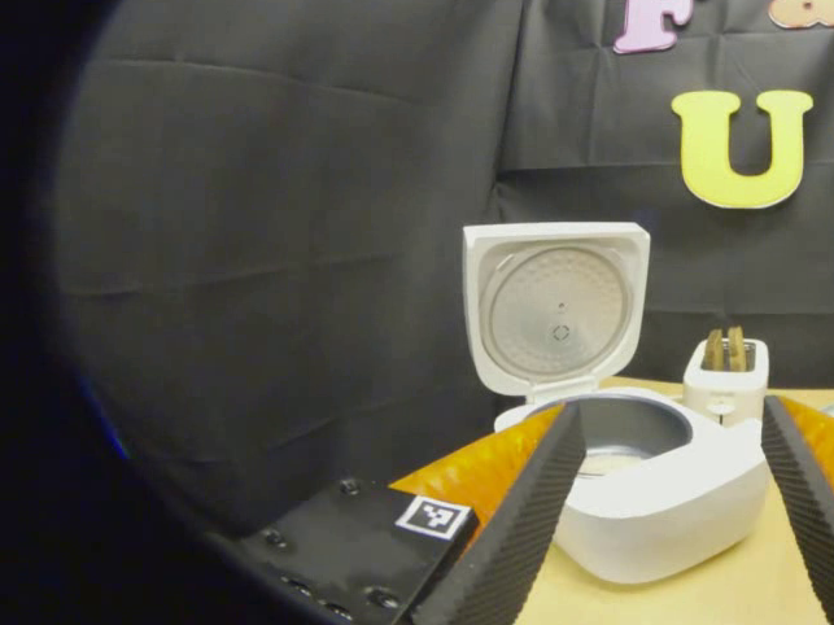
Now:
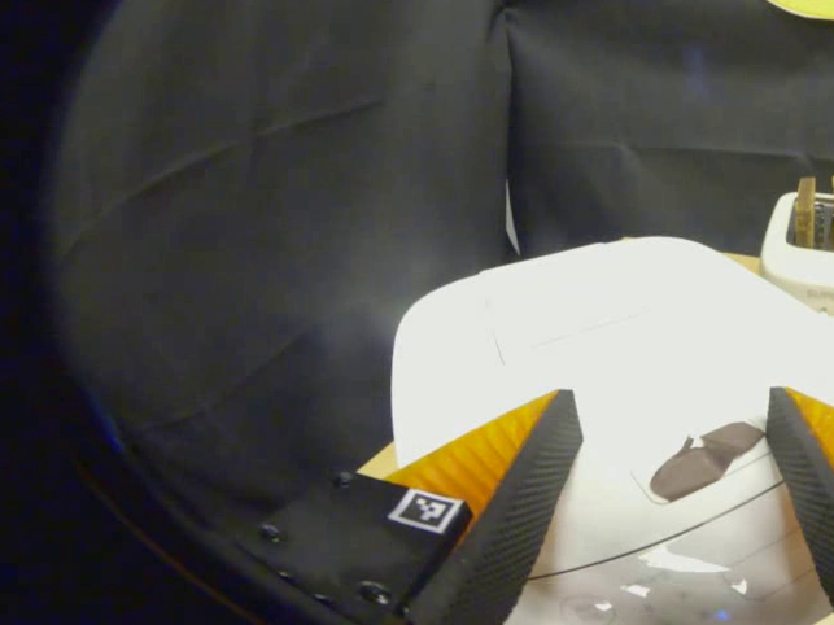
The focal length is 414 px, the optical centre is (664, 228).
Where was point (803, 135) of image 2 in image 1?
[721, 296]
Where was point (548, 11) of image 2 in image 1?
[531, 191]
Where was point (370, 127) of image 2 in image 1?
[396, 272]
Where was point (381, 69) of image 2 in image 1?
[408, 226]
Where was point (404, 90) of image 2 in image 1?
[422, 245]
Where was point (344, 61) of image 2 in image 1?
[381, 215]
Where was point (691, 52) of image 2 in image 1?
hidden
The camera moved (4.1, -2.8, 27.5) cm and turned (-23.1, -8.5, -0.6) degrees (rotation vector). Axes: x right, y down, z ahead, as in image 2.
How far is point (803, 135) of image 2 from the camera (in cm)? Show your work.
Same point in image 1: (721, 296)
Lens distortion: too large to triangulate
Depth ~ 69.4 cm
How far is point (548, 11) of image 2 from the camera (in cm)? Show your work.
Same point in image 1: (531, 191)
Lens distortion: too large to triangulate
Depth ~ 76.0 cm
